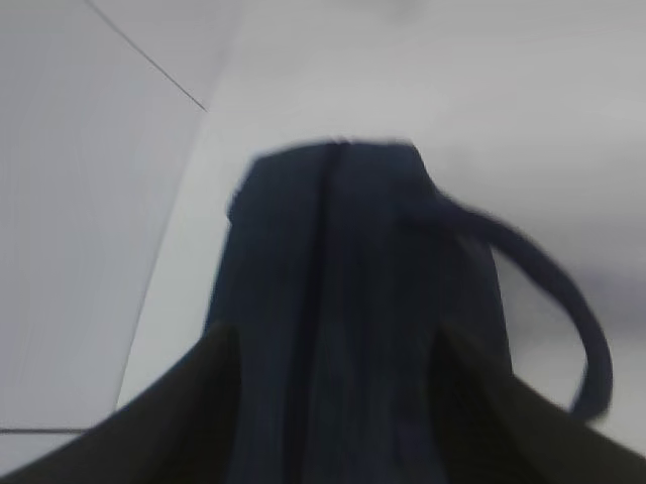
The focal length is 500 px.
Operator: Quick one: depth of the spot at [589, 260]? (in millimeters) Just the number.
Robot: 362
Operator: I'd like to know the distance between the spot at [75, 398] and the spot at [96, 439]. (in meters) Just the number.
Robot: 0.450
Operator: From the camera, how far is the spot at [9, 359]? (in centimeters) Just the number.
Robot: 40.6
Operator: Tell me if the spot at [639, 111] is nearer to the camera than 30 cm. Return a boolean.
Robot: false
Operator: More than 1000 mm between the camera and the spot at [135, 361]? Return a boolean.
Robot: false
